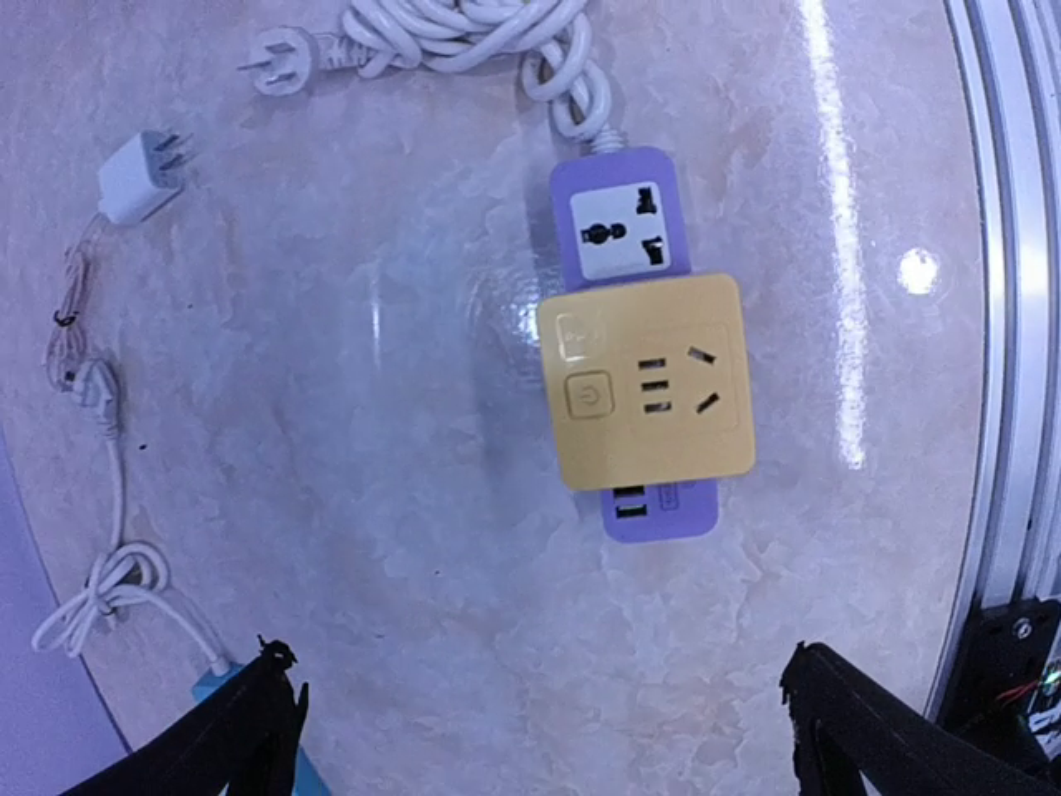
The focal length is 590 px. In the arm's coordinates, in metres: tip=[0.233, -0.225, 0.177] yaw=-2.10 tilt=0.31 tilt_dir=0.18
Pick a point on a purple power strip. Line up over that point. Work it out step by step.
Purple power strip: pixel (657, 513)
Spot straight below the gripper: (593, 503)
Gap right in the picture ~ 0.019 m
Gap up in the picture ~ -0.029 m
Picture right, in the arm's axes = (cos(yaw), sin(yaw)) = (cos(-2.10), sin(-2.10)) = (-0.505, -0.863)
Picture up, in the arm's axes = (-sin(yaw), cos(yaw)) = (0.863, -0.505)
Move = gap right * picture right + gap up * picture up = 0.019 * (-0.505, -0.863) + (-0.029) * (0.863, -0.505) = (-0.035, -0.002) m
New position = tip + move = (0.233, -0.225) + (-0.035, -0.002) = (0.198, -0.227) m
Length of the move = sqrt((-0.035)**2 + (-0.002)**2) = 0.035 m
Lined up to begin with (within 0.02 m)? 0.035 >= 0.02, so no
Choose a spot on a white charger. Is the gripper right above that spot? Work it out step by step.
White charger: pixel (141, 178)
Spot straight below the gripper: (593, 503)
Gap right in the picture ~ -0.245 m
Gap up in the picture ~ 0.137 m
Picture right, in the arm's axes = (cos(yaw), sin(yaw)) = (cos(-2.10), sin(-2.10)) = (-0.505, -0.863)
Picture up, in the arm's axes = (-sin(yaw), cos(yaw)) = (0.863, -0.505)
Move = gap right * picture right + gap up * picture up = -0.245 * (-0.505, -0.863) + 0.137 * (0.863, -0.505) = (0.242, 0.142) m
New position = tip + move = (0.233, -0.225) + (0.242, 0.142) = (0.475, -0.083) m
Length of the move = sqrt(0.242**2 + 0.142**2) = 0.281 m
Lined up (within 0.02 m)? 0.281 >= 0.02, so no
